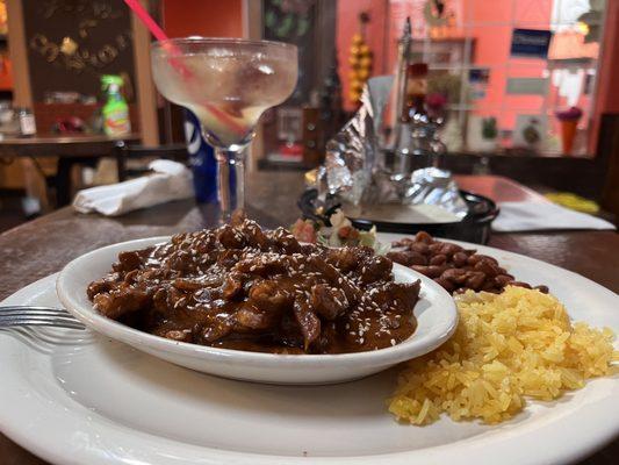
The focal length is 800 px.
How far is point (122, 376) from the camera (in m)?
0.467
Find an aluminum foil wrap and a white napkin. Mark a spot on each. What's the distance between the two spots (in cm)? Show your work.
Aluminum foil wrap: at (373, 176), depth ≈ 72.7 cm
White napkin: at (544, 217), depth ≈ 78.5 cm
Difference in the image plane ≈ 17.6 cm
Depth difference = 78.5 - 72.7 = 5.8 cm
Straight-line distance = sqrt(difference in the image plane^2 + depth difference^2) = sqrt(17.6^2 + 5.8^2) = 18.5 cm
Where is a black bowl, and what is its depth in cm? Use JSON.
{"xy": [451, 229], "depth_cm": 68.2}
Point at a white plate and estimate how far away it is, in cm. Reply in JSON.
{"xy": [258, 363], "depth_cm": 43.4}
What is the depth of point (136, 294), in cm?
46.9
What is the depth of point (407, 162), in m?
0.796
